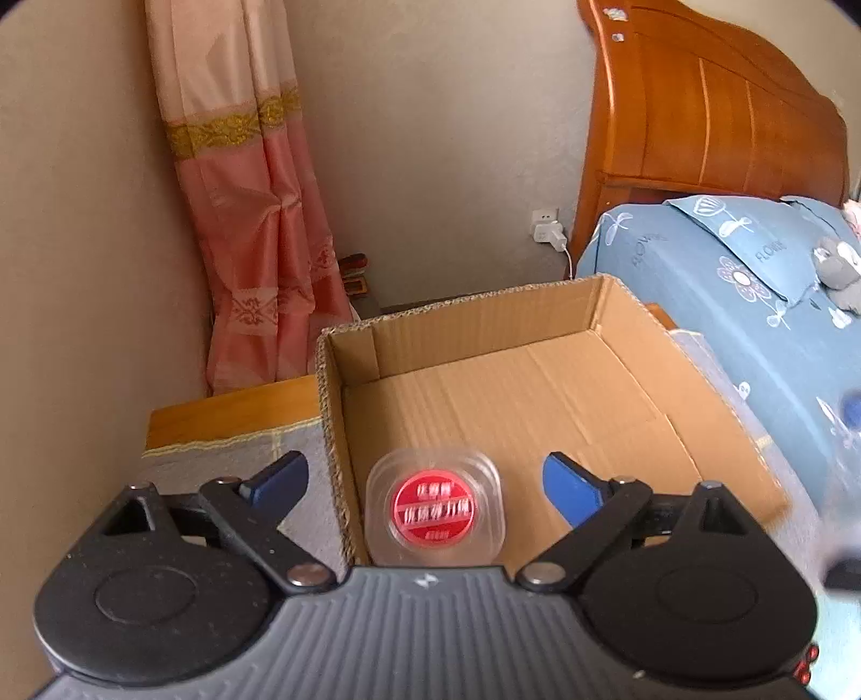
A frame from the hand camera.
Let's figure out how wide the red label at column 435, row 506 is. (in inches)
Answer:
1.7 in
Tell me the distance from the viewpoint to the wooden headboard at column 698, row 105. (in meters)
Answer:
0.737 m
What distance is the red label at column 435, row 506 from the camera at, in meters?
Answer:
0.203 m
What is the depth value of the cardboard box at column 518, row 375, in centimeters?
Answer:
33.1 cm
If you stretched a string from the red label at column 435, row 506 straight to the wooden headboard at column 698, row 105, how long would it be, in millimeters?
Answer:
1197 mm
